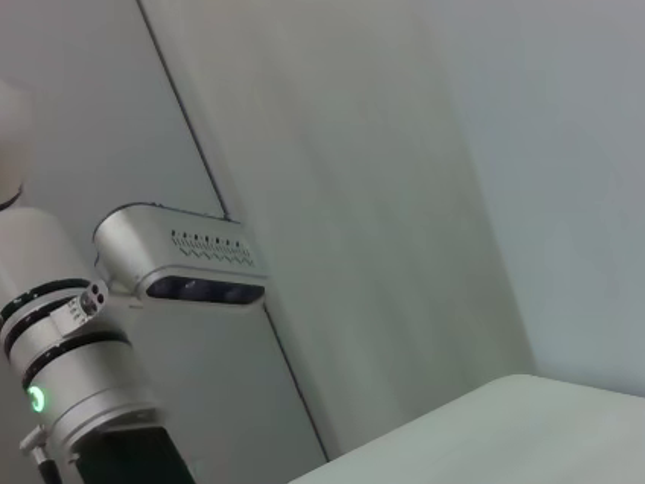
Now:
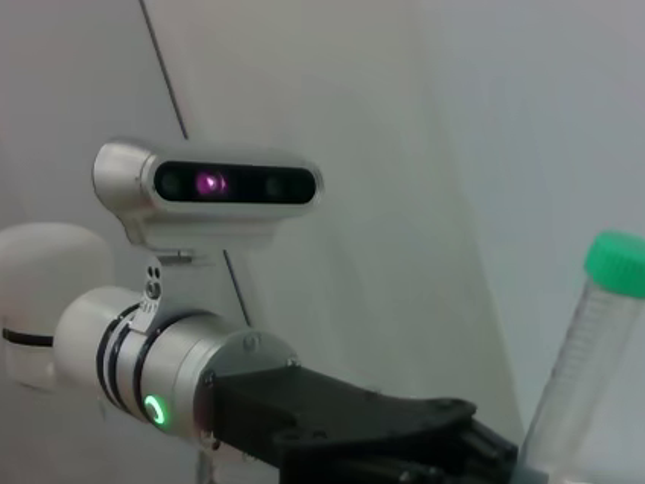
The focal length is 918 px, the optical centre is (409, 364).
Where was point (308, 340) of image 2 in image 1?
[304, 268]
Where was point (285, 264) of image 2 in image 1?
[275, 191]
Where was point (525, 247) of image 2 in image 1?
[519, 146]
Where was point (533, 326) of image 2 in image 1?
[531, 230]
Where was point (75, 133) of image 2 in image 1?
[50, 68]
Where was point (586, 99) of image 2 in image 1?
out of view
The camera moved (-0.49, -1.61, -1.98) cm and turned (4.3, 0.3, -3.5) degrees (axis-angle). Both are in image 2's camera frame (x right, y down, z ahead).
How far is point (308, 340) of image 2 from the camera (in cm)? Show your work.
Match in image 1: (304, 268)
Lens distortion: small
Without the rotation = (304, 268) rotated by (-4.3, -0.3, 3.5) degrees = (304, 331)
Parallax in y = 331 - 340 = -9 px, too small to triangulate
Depth by eye ≈ 163.6 cm
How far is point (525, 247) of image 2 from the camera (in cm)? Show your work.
Match in image 1: (519, 146)
Lens distortion: small
Without the rotation = (519, 146) rotated by (-4.3, -0.3, 3.5) degrees = (523, 225)
Parallax in y = 225 - 247 = -22 px
Pixels from centre = 225 - 364 = -139 px
Depth = (focal length · move down - pixels from centre · move ahead) / parallax = (918 · (-1.61) - (-139) · (-1.98)) / (-22) = (-1477.98 - 275.22) / (-22) = -1753.2 / (-22) = 79.7 cm
